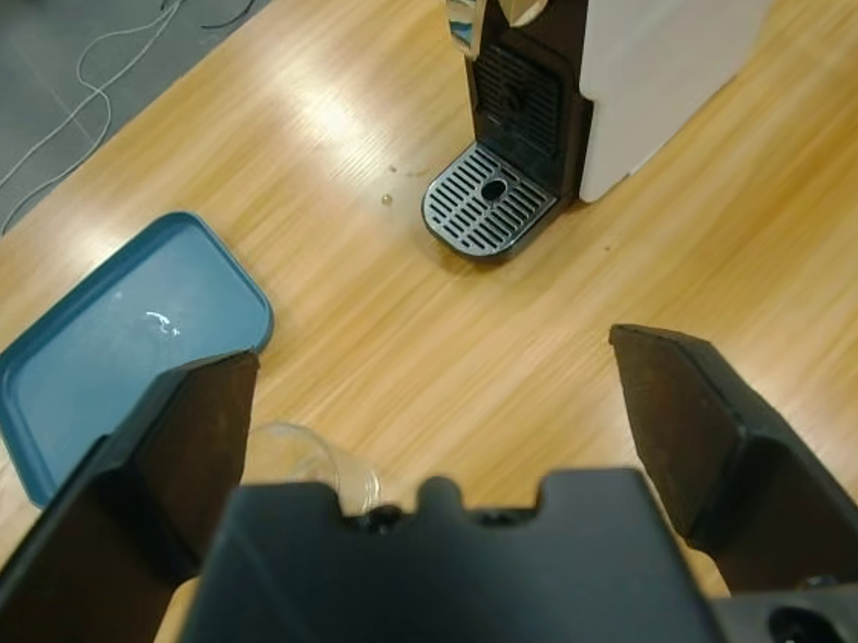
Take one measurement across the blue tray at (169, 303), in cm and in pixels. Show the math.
Actual span ≈ 24.1 cm
Edge pixels: (2, 432), (236, 265)
Apparent span = √((236 - 2)² + (432 - 265)²) = 287 px
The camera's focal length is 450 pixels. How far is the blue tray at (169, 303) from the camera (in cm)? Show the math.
Depth = focal length · actual span / apparent span = 450 · 24.1 / 287 = 37.8 cm
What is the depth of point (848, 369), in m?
0.279
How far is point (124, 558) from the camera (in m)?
0.076
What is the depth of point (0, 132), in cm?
172.1
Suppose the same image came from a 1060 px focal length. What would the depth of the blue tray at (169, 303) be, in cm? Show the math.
Depth = focal length · actual span / apparent span = 1060 · 24.1 / 287 = 89.0 cm
